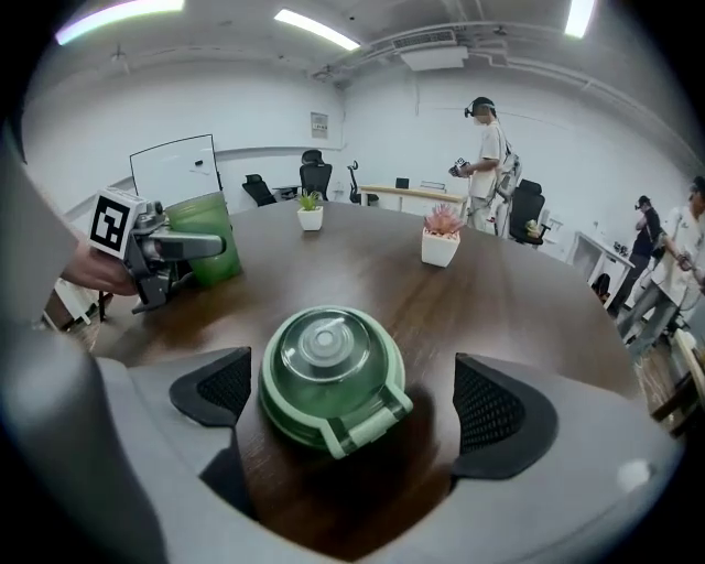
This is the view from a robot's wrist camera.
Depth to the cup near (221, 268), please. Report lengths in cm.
20.7
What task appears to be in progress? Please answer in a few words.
Handling a green cup and lid with grippers.
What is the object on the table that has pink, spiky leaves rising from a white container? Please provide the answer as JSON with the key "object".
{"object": "potted plant"}
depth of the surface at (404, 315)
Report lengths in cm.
15.7
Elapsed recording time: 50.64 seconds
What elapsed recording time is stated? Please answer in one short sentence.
The stated elapsed recording time is 50.64 seconds.
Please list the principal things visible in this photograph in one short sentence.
The photograph shows a dark wooden table, a green lid, a green cup, two potted plants, office chairs, a whiteboard, grippers and several people.
